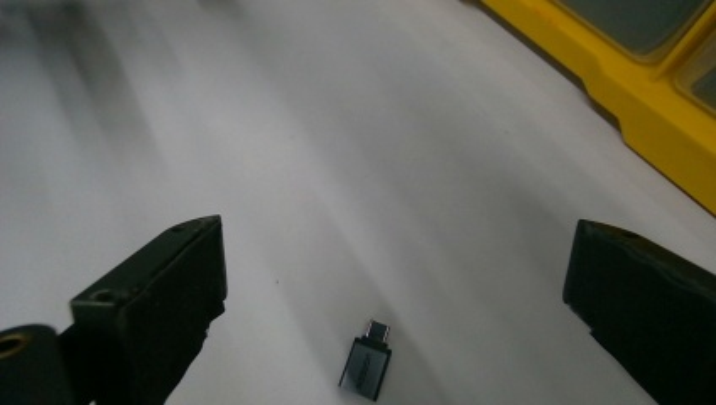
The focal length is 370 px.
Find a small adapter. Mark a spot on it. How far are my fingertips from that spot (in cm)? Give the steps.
Where the fingertips would meet: pixel (386, 223), depth ~ 11.2 cm
Small adapter: pixel (368, 358), depth ~ 13.2 cm
Ahead = object depth - fingertip depth = 13.2 - 11.2 = 2.0 cm
Right of the fingertips ~ -0.5 cm
Down from the fingertips ~ 5.0 cm
Distance = sqrt(ahead**2 + right**2 + down**2) = sqrt(2.0**2 + (-0.5)**2 + 5.0**2) = 5.4 cm
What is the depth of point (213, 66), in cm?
21.3
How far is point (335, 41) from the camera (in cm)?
21.3
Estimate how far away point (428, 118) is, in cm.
18.3
